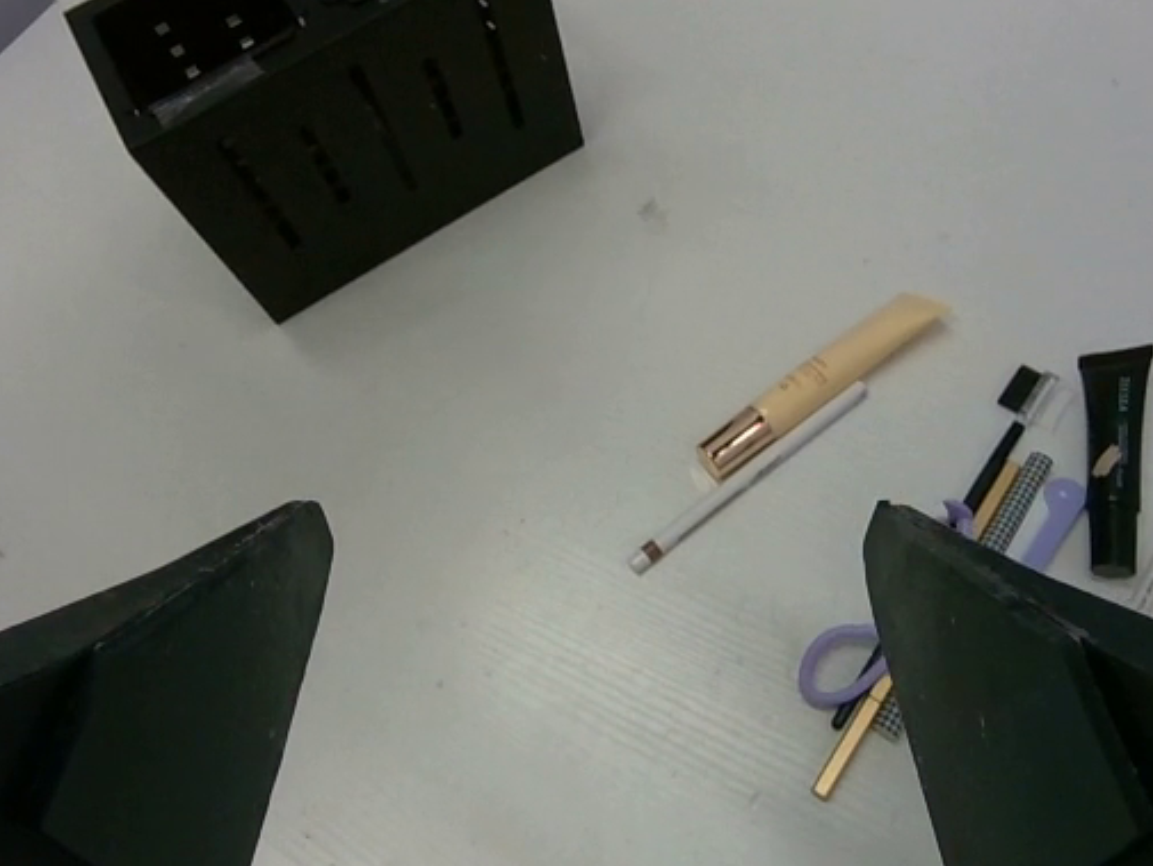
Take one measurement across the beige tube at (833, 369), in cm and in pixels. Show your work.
Real size: about 12.5 cm
Opposite edges: (703, 465), (928, 300)
Size in pixels = sqrt((928 - 703)^2 + (465 - 300)^2) = 279 px
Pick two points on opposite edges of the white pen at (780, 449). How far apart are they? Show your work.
Real size: about 12.7 cm
Opposite edges: (631, 568), (864, 384)
Size in pixels = sqrt((864 - 631)^2 + (568 - 384)^2) = 297 px
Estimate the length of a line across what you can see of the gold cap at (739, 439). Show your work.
Real size: about 3.3 cm
Opposite edges: (704, 467), (765, 419)
Size in pixels = sqrt((765 - 704)^2 + (467 - 419)^2) = 78 px
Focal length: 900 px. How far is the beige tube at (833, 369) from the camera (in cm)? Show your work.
Distance = focal length * real size / size in pixels = 900 * 12.5 / 279 = 40.3 cm
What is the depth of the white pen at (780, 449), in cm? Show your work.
Distance = focal length * real size / size in pixels = 900 * 12.7 / 297 = 38.5 cm
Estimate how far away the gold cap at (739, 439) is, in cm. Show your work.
Distance = focal length * real size / size in pixels = 900 * 3.3 / 78 = 38.1 cm
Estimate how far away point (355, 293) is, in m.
0.460
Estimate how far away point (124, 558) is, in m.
0.408
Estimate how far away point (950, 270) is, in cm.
41.1
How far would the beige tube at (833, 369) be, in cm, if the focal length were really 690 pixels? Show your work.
Distance = focal length * real size / size in pixels = 690 * 12.5 / 279 = 30.9 cm
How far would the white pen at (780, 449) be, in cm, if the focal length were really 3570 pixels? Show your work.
Distance = focal length * real size / size in pixels = 3570 * 12.7 / 297 = 152.7 cm
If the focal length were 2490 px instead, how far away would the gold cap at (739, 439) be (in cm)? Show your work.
Distance = focal length * real size / size in pixels = 2490 * 3.3 / 78 = 105.3 cm
